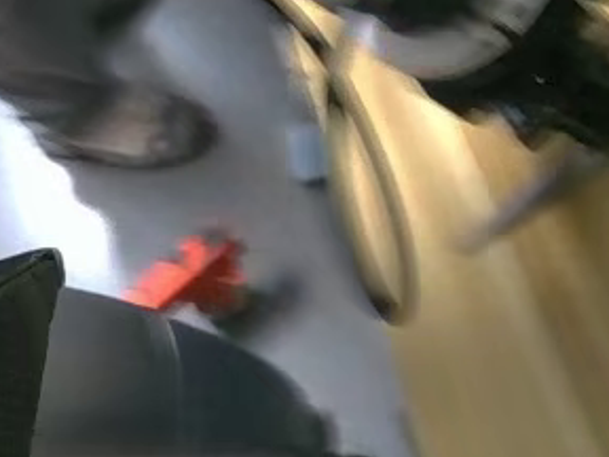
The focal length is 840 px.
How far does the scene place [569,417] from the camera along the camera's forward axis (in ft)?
0.898

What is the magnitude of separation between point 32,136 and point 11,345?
106.7 centimetres

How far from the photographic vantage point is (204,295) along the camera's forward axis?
35.47 inches

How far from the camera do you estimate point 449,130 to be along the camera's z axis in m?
0.331

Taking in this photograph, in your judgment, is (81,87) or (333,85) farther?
(81,87)

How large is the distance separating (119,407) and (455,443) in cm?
14.5

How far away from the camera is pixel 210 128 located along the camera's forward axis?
111.7 cm

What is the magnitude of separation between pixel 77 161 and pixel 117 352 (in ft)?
2.740

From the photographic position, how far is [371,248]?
12.42 inches

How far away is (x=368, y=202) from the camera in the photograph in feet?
1.064

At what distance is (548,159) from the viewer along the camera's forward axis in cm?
31.7

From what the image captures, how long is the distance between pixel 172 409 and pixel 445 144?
0.177 metres

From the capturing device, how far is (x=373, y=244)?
31.6cm

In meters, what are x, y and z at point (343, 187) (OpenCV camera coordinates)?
(0.016, -0.017, 0.330)

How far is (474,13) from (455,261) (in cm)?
10.7

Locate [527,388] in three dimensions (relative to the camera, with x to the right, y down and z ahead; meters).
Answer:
(0.074, 0.053, 0.281)

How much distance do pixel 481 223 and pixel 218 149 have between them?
0.813 m

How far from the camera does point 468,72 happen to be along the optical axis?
24.1cm

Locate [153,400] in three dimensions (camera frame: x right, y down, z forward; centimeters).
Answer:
(-6.7, 7.7, 37.3)
